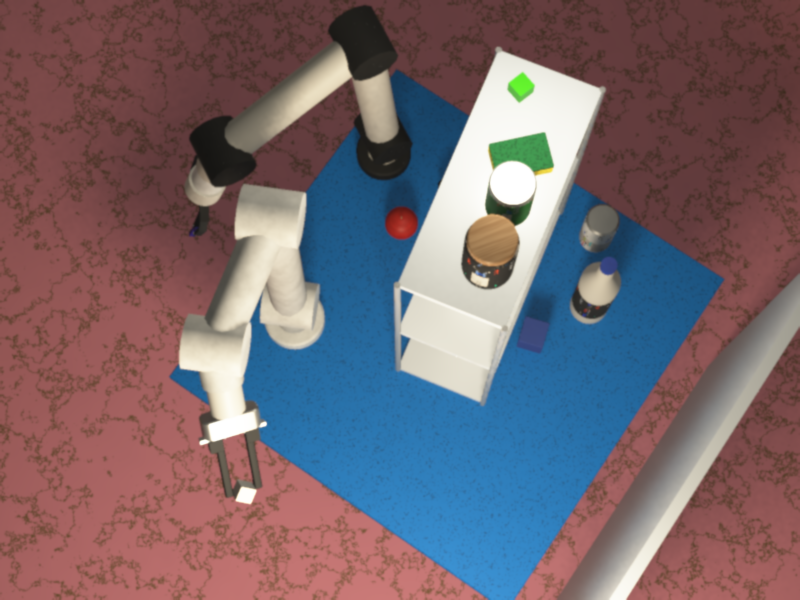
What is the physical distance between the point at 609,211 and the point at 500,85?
583mm

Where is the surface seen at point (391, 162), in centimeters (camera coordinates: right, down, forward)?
(-1.7, -28.0, 299.1)

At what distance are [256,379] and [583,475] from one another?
2.203 ft

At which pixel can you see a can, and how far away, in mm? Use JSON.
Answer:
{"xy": [511, 192], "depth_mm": 2214}

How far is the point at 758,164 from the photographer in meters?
3.679

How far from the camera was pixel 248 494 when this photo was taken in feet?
8.198

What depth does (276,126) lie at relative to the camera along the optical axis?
249.2 cm

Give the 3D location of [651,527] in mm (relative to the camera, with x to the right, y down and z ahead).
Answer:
(403, 365, 2352)

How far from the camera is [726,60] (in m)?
3.749

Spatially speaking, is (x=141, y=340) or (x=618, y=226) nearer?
(x=618, y=226)

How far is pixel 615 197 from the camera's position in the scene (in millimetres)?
3658

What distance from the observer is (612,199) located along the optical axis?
3.657m

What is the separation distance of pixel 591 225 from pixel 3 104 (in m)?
1.660

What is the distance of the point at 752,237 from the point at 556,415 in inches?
39.45

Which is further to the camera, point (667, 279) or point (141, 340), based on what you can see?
point (141, 340)

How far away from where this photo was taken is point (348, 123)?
3.708 meters

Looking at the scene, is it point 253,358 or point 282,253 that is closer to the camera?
point 282,253

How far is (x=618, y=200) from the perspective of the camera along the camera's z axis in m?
3.656
